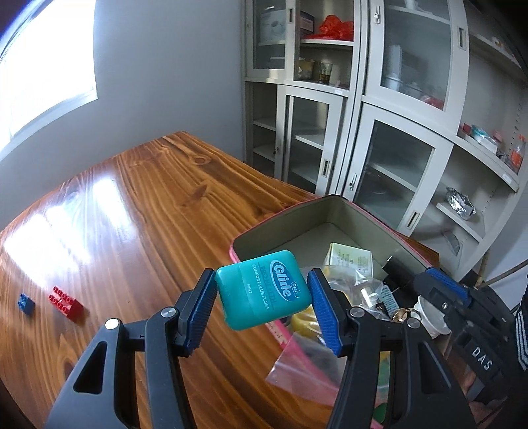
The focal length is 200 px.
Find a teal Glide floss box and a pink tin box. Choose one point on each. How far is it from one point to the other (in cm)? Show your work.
Teal Glide floss box: at (264, 289), depth ≈ 10.6 cm
Pink tin box: at (290, 211), depth ≈ 24.9 cm
Gap across the image ≈ 6.0 cm
Depth gap = 24.9 - 10.6 = 14.3 cm
Straight-line distance = √(gap across the image² + depth gap²) = √(6.0² + 14.3²) = 15.5 cm
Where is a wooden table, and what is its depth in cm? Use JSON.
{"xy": [148, 205], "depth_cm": 34.3}
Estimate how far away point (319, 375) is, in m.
0.11
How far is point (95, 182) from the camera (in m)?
0.42
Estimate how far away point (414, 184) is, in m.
0.72
